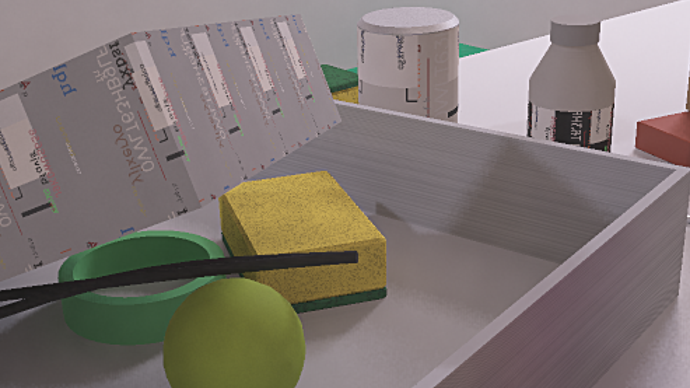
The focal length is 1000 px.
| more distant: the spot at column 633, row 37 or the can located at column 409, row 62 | The spot at column 633, row 37. |
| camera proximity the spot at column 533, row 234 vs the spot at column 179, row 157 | The spot at column 179, row 157. |
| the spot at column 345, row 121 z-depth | 65.4 centimetres. |
